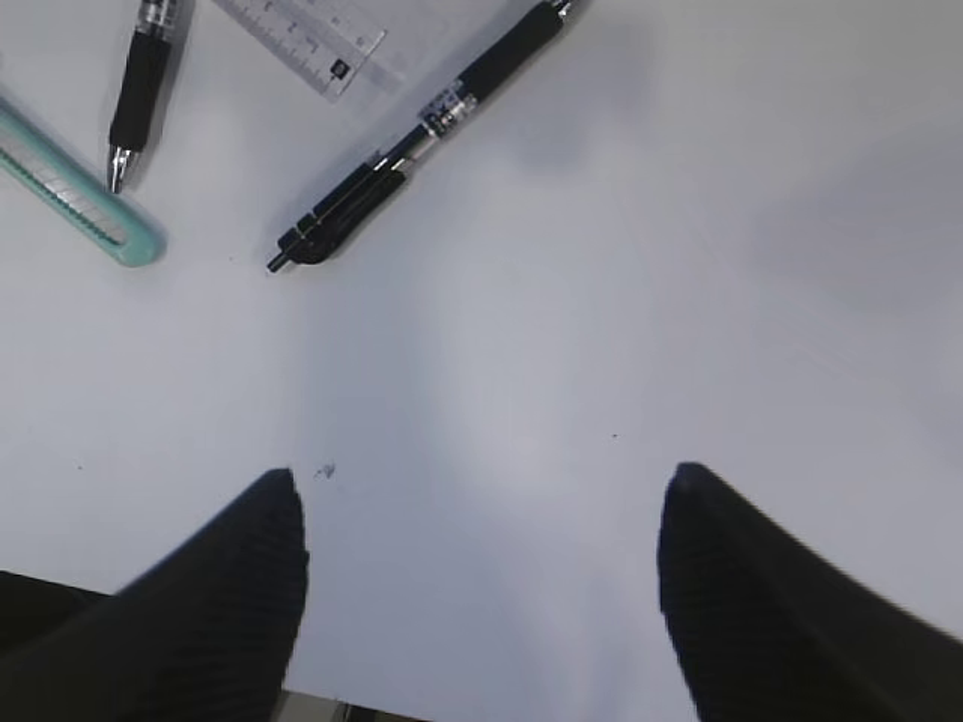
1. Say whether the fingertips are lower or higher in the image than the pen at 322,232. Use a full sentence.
The fingertips are lower in the image.
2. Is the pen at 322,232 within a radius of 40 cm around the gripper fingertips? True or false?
True.
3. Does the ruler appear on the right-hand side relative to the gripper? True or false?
False.
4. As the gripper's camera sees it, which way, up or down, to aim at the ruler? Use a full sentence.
To aim directly at the ruler, the end effector must shift, in its own camera frame, up.
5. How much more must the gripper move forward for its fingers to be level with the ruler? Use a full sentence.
Measured along the approach axis, the fingertips are short of the ruler by 15.5 cm.
